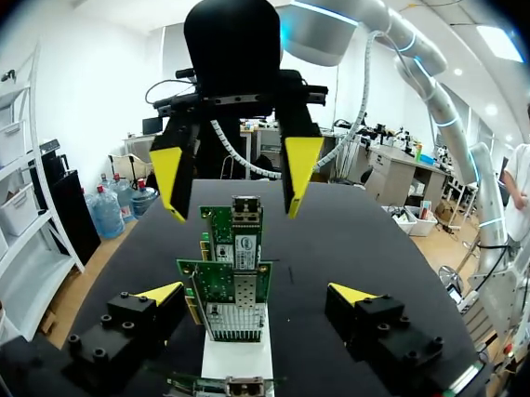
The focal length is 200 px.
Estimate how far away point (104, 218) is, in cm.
136.2
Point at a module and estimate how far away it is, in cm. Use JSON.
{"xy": [228, 289], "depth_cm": 13.9}
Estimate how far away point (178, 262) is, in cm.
12.6
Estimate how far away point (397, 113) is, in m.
2.308
